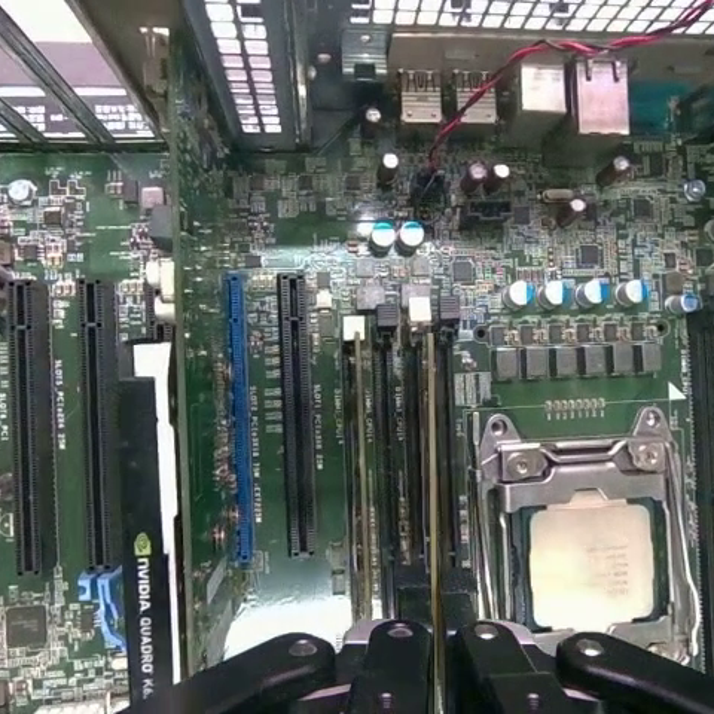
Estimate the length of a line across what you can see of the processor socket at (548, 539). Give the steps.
Real span ≈ 7.5 cm
Edge pixels: (474, 542), (685, 534)
Span in pixels = √((685 − 474)² + (542 − 534)²) = 211 px
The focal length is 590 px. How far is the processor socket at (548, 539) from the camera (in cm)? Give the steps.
Distance from the camera = focal length × real span ÷ span in pixels = 590 × 7.5 ÷ 211 = 21.0 cm
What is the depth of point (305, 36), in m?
0.141
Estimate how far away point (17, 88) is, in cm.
15.2
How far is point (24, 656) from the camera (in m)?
0.182
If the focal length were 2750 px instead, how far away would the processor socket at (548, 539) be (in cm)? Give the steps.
Distance from the camera = focal length × real span ÷ span in pixels = 2750 × 7.5 ÷ 211 = 97.7 cm
